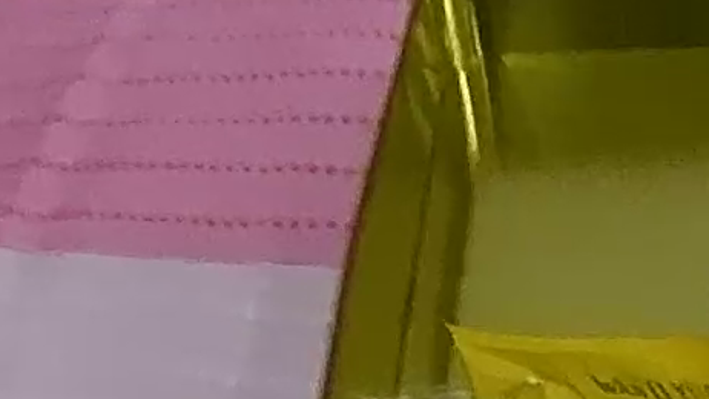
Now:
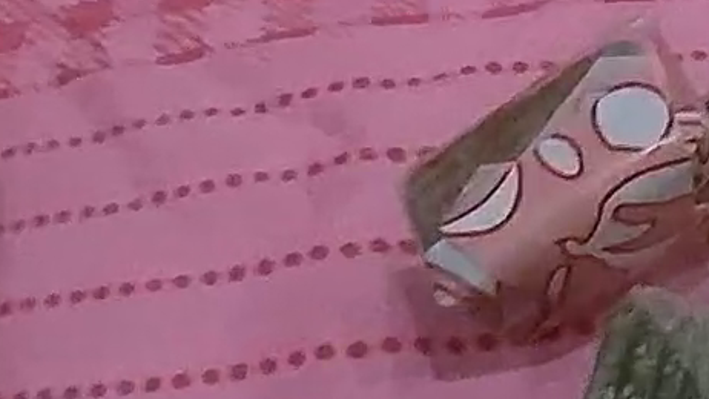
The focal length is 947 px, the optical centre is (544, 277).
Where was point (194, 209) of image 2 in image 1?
out of view
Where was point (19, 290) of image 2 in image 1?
out of view
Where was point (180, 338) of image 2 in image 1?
out of view
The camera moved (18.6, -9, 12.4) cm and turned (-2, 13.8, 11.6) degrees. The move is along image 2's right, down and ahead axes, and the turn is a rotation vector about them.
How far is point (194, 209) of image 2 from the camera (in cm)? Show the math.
In image 1: out of view, so can't triangulate
Estimated depth ≈ 17.1 cm
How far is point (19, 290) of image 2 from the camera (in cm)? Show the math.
In image 1: out of view, so can't triangulate
Estimated depth ≈ 16.2 cm
